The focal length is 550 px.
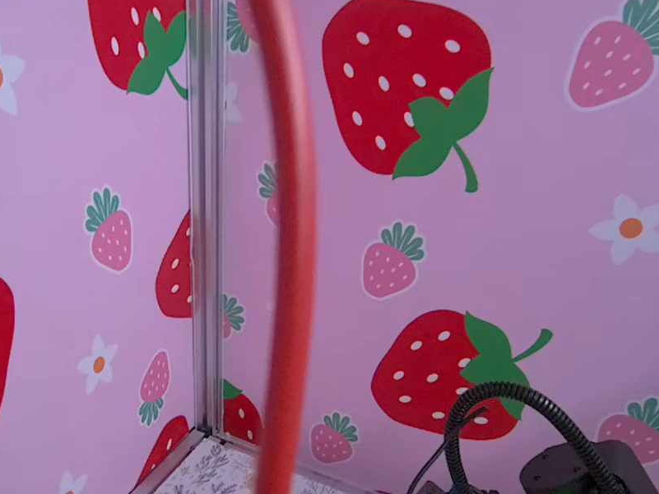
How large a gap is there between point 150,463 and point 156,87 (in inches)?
18.28

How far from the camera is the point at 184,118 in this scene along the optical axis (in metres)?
0.676

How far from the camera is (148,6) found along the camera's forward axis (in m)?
0.588

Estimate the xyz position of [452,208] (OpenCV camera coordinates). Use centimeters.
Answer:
(12.9, -3.5, 62.5)

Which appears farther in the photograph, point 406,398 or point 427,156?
point 406,398

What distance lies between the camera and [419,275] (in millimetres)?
659

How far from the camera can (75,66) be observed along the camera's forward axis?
1.656 ft

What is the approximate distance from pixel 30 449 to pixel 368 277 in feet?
1.375

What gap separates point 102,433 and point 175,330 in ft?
0.539

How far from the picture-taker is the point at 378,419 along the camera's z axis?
73.6 cm

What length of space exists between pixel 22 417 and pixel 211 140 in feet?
1.222

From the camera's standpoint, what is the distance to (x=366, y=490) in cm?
77.8

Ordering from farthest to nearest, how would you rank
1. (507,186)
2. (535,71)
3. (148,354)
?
(148,354) > (507,186) > (535,71)

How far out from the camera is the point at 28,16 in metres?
0.453

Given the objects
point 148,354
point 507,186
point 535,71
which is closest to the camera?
point 535,71

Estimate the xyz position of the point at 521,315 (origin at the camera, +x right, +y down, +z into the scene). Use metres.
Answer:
(0.206, 0.074, 0.630)

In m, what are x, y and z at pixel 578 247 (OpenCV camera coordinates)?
(0.246, 0.005, 0.592)

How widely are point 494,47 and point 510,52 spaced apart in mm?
16

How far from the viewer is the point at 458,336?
664mm

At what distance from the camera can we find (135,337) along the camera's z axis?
2.133 ft

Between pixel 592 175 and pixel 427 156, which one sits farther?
pixel 427 156

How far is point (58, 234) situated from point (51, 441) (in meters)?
0.210

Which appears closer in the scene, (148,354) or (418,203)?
(418,203)
